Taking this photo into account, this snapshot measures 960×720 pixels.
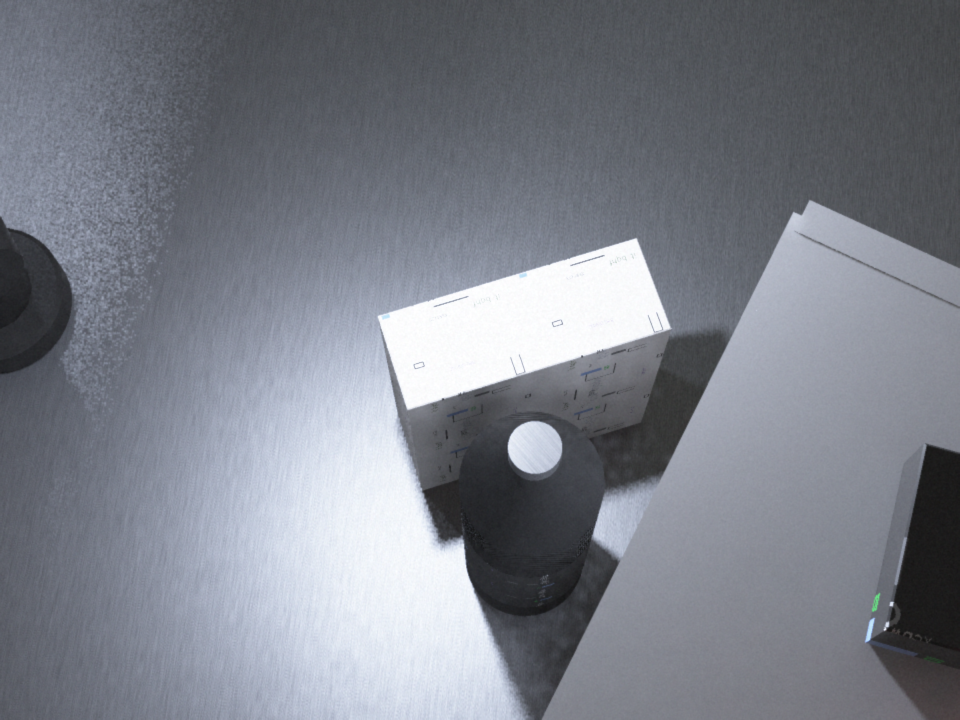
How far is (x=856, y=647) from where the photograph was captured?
0.546 meters

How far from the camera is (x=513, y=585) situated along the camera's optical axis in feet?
3.388

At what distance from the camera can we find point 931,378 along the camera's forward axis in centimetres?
57.6

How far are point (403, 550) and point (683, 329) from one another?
0.277 meters

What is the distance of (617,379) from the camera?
3.477 ft

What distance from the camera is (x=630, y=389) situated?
109.4 centimetres

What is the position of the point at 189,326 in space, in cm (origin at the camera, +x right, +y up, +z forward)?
(-22.7, 2.6, 122.0)

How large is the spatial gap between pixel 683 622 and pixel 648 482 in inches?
24.86

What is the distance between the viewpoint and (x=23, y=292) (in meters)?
1.176

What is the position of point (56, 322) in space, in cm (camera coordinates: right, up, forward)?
(-32.4, 2.9, 119.5)

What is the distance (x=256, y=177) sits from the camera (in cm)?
126.0

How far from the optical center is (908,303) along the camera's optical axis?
1.922 ft

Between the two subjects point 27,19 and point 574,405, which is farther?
point 27,19

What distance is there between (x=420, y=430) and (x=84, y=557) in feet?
1.008

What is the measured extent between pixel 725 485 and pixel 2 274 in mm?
678

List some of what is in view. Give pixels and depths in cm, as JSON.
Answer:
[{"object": "bottle", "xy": [529, 510], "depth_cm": 89.9}]

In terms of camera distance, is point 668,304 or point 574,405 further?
point 668,304

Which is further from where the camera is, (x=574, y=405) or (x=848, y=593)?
(x=574, y=405)
